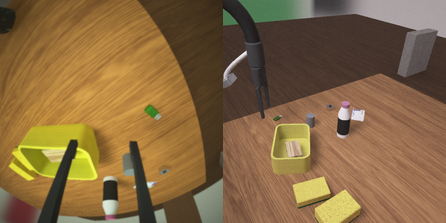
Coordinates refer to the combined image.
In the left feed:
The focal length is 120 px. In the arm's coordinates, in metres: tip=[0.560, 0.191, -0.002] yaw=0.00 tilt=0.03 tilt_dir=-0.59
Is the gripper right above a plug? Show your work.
Plug: at (152, 112)
Spot straight below the gripper: (105, 105)
Offset right in the picture ≈ 0.091 m
Offset up in the picture ≈ -0.010 m
Picture right, in the arm's axes = (cos(yaw), sin(yaw)) = (cos(0.00), sin(0.00)) = (1.000, 0.000)
Picture up, in the arm's axes = (-sin(yaw), cos(yaw)) = (0.000, 1.000)
Move = offset right × picture right + offset up × picture up = 0.091 × (1.000, 0.000) + (-0.010) × (0.000, 1.000) = (0.091, -0.010) m
New position = tip + move = (0.560, 0.191) + (0.091, -0.010) = (0.651, 0.181) m
Distance to move = √(0.091² + (-0.010)²) = 0.092 m
Lined up (within 0.02 m)? 0.092 ≥ 0.02, so no
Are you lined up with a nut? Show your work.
Nut: at (163, 168)
Spot straight below the gripper: (105, 105)
Offset right in the picture ≈ 0.173 m
Offset up in the picture ≈ -0.214 m
Picture right, in the arm's axes = (cos(yaw), sin(yaw)) = (cos(0.00), sin(0.00)) = (1.000, 0.000)
Picture up, in the arm's axes = (-sin(yaw), cos(yaw)) = (0.000, 1.000)
Move = offset right × picture right + offset up × picture up = 0.173 × (1.000, 0.000) + (-0.214) × (0.000, 1.000) = (0.173, -0.214) m
New position = tip + move = (0.560, 0.191) + (0.173, -0.214) = (0.733, -0.023) m
Distance to move = √(0.173² + (-0.214)²) = 0.275 m
Lined up (within 0.02 m)? 0.275 ≥ 0.02, so no
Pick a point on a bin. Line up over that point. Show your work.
Bin: at (61, 141)
Spot straight below the gripper: (105, 105)
Offset right in the picture ≈ -0.081 m
Offset up in the picture ≈ -0.046 m
Picture right, in the arm's axes = (cos(yaw), sin(yaw)) = (cos(0.00), sin(0.00)) = (1.000, 0.000)
Picture up, in the arm's axes = (-sin(yaw), cos(yaw)) = (0.000, 1.000)
Move = offset right × picture right + offset up × picture up = -0.081 × (1.000, 0.000) + (-0.046) × (0.000, 1.000) = (-0.081, -0.046) m
New position = tip + move = (0.560, 0.191) + (-0.081, -0.046) = (0.479, 0.145) m
Distance to move = √((-0.081)² + (-0.046)²) = 0.093 m
Lined up already (within 0.02 m)? 0.093 ≥ 0.02, so no
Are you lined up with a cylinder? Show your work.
Cylinder: at (127, 165)
Spot straight below the gripper: (105, 105)
Offset right in the picture ≈ 0.050 m
Offset up in the picture ≈ -0.138 m
Picture right, in the arm's axes = (cos(yaw), sin(yaw)) = (cos(0.00), sin(0.00)) = (1.000, 0.000)
Picture up, in the arm's axes = (-sin(yaw), cos(yaw)) = (0.000, 1.000)
Move = offset right × picture right + offset up × picture up = 0.050 × (1.000, 0.000) + (-0.138) × (0.000, 1.000) = (0.050, -0.138) m
New position = tip + move = (0.560, 0.191) + (0.050, -0.138) = (0.610, 0.053) m
Distance to move = √(0.050² + (-0.138)²) = 0.147 m
Lined up (within 0.02 m)? 0.147 ≥ 0.02, so no
